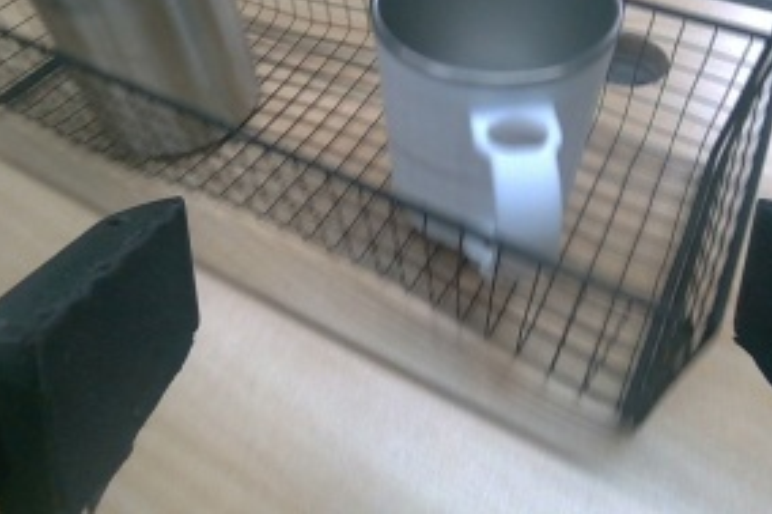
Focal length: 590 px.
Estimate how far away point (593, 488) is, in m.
0.198
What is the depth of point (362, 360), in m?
0.231
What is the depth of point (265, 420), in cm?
21.8
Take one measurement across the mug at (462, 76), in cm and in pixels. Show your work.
Physical size ≈ 7.7 cm
Edges: (380, 53), (594, 114)
Apparent size = √((594 - 380)² + (114 - 53)²) = 223 px
